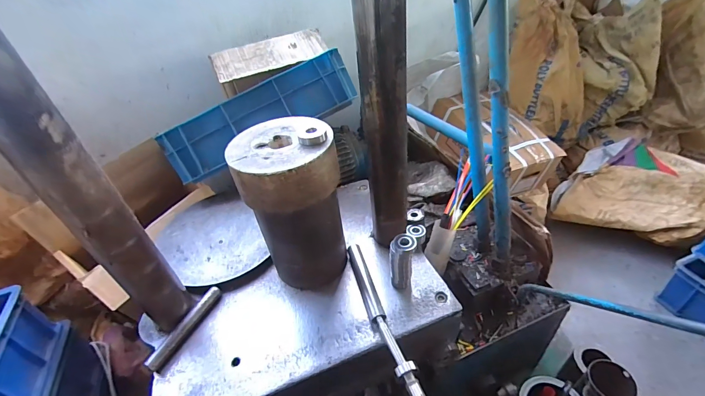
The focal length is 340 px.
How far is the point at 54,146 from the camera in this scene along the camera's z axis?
346mm

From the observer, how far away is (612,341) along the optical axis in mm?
893

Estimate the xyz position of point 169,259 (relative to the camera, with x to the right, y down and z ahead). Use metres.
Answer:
(-0.341, 0.114, 0.626)

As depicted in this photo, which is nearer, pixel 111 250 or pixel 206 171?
pixel 111 250

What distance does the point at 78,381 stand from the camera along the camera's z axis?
755mm

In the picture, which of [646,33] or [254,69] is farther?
[646,33]

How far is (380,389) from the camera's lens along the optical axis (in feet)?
2.44

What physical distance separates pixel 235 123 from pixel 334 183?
0.37 metres

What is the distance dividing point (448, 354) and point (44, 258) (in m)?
1.03

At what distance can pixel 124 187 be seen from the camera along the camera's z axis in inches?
30.31

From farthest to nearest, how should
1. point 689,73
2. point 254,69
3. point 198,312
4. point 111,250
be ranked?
1. point 689,73
2. point 254,69
3. point 198,312
4. point 111,250

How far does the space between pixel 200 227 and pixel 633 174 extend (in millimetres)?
1337

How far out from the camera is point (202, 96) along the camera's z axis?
94.8 cm

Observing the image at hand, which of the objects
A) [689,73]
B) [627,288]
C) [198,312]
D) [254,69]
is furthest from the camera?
[689,73]

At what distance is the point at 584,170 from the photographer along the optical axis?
3.967ft

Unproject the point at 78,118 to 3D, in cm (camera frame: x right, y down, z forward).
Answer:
(-71.7, -20.7, 87.8)

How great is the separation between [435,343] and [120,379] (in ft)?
2.61

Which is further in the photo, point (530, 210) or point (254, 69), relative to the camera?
point (530, 210)

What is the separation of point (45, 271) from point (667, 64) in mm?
2090

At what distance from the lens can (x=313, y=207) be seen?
46.2cm

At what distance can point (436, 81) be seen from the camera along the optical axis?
105.3 cm

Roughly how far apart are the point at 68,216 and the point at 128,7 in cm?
71.5

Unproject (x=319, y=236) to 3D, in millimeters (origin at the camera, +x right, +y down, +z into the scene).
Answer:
(-51, 58, 512)
